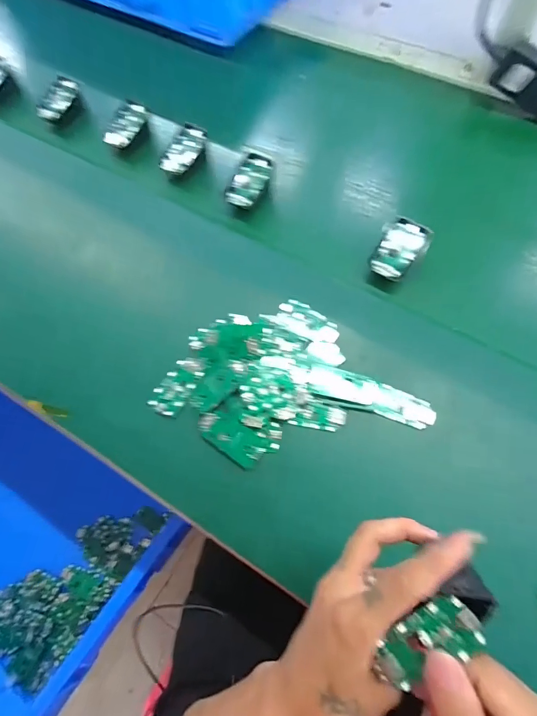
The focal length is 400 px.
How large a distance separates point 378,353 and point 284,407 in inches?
4.67

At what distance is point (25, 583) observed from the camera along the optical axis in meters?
0.690

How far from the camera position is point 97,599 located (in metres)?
0.667

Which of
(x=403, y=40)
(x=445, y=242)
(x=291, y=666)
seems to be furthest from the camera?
(x=445, y=242)

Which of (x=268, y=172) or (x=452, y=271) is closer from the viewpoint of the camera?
(x=268, y=172)

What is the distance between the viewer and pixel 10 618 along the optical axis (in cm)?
66.5

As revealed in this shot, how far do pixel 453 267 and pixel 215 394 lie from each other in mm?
683

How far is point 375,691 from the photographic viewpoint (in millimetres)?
235

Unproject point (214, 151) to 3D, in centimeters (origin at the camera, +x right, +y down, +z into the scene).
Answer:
(-7.3, -28.3, 54.8)

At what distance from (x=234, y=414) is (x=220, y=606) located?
0.857ft

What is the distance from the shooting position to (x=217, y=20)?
2.104ft

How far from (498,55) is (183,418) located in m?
0.606

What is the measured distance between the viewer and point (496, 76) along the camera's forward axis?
1.766 ft

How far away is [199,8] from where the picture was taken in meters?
0.640

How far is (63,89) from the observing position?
0.598m

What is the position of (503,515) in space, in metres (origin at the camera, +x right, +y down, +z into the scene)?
(0.210, 0.141, 0.358)

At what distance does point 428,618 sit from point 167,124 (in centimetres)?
63.0

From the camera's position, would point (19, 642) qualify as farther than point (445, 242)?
No

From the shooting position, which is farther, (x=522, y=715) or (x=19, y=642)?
(x=19, y=642)

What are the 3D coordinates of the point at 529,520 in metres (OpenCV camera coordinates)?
(0.229, 0.143, 0.352)

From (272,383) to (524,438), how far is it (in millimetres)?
238

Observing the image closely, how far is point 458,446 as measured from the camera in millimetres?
379

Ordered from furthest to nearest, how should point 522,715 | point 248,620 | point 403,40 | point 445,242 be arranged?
point 445,242
point 403,40
point 248,620
point 522,715
